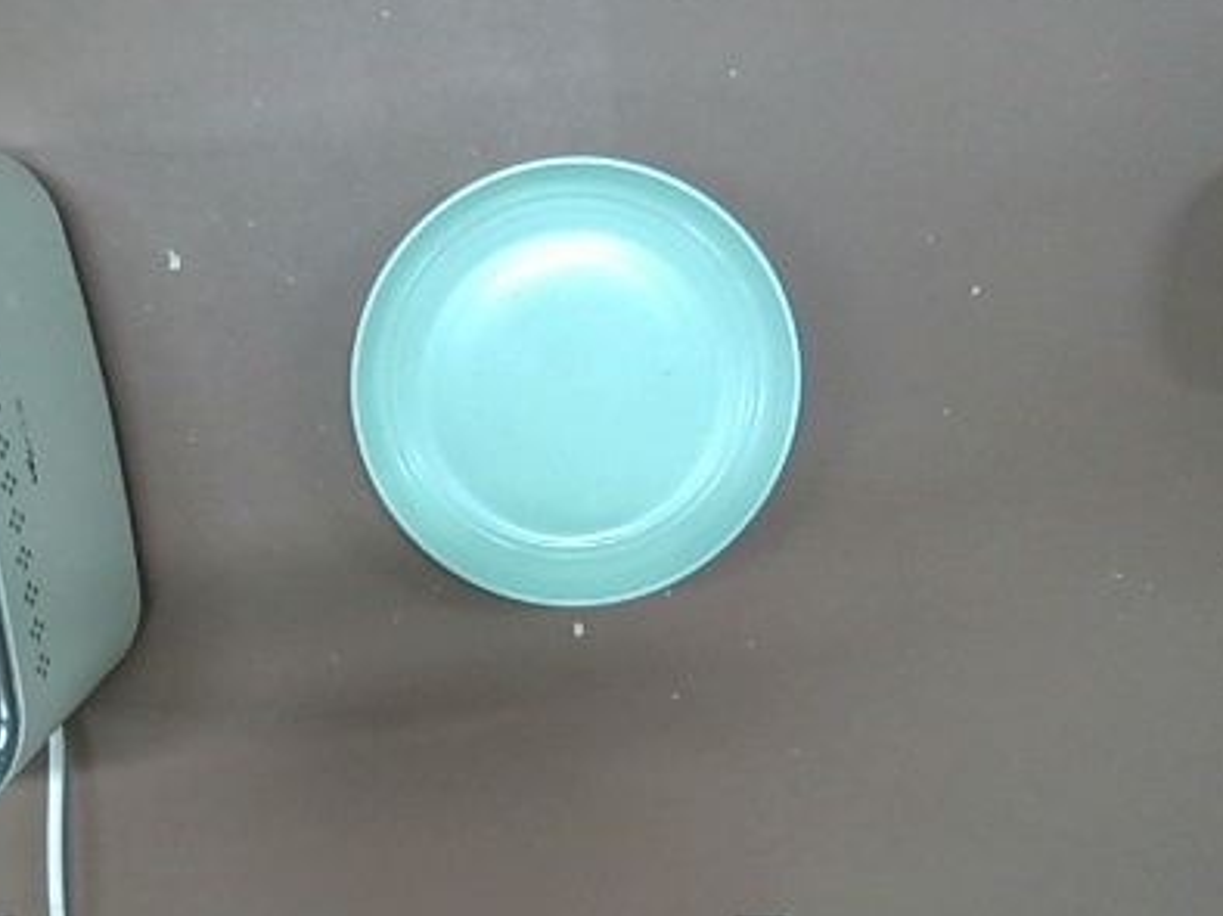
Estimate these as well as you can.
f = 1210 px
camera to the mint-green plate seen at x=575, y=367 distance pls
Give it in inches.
I'd estimate 21.5 inches.

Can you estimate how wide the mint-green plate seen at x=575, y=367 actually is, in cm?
Around 19.7 centimeters, I'd say.

